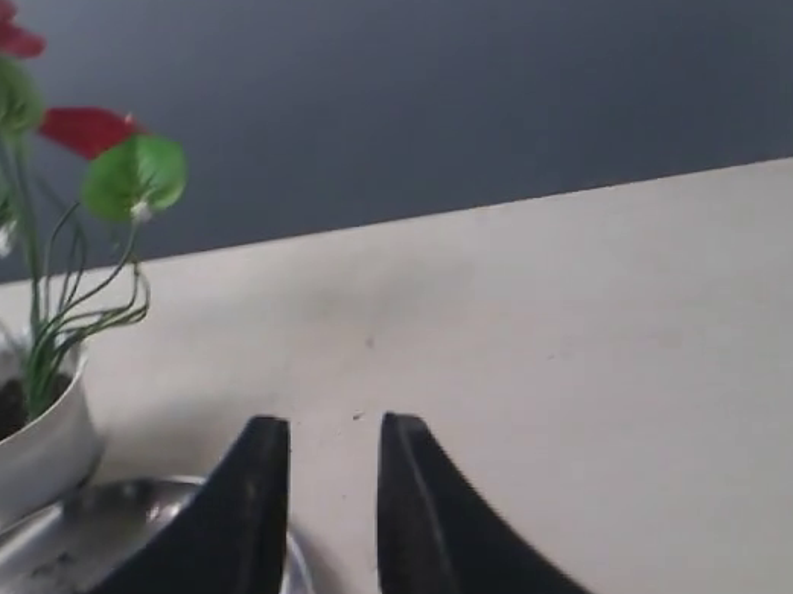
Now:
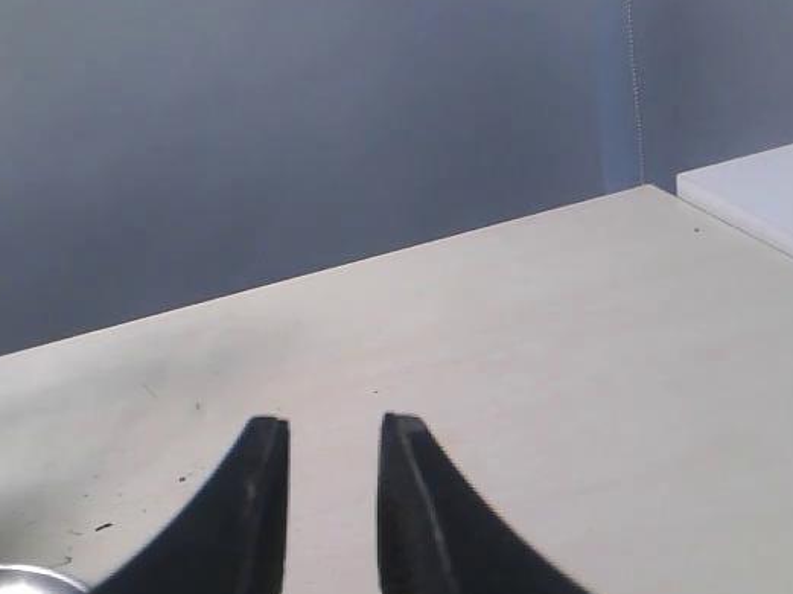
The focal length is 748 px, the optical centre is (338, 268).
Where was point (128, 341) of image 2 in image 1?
[302, 260]
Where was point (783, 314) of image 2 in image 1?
out of view
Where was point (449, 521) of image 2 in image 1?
on the gripper
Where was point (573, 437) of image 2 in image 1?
[768, 444]
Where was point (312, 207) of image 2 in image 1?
[486, 123]
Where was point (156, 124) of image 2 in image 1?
[335, 28]
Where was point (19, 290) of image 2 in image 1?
[196, 183]
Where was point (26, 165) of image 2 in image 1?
[209, 64]
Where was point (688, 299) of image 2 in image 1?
out of view
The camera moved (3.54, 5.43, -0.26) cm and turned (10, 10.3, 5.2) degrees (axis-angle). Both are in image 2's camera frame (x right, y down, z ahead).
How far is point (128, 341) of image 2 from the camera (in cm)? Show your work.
Match in image 1: (302, 260)
Lens distortion: small
Without the rotation = (302, 260) rotated by (-10, -10.3, -5.2) degrees = (168, 403)
Shift in y = 403 - 341 = 62 px
Pixels from centre = 403 - 268 = 135 px
Depth = (focal length * move down - pixels from centre * move ahead) / shift = (748 * 5.43 - 135 * (-0.26)) / 62 = (4061.64 - (-35.1)) / 62 = 4096.74 / 62 = 66.1 cm
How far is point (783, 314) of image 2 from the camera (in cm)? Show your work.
Match in image 1: out of view, so can't triangulate
Depth by eye: about 48.6 cm
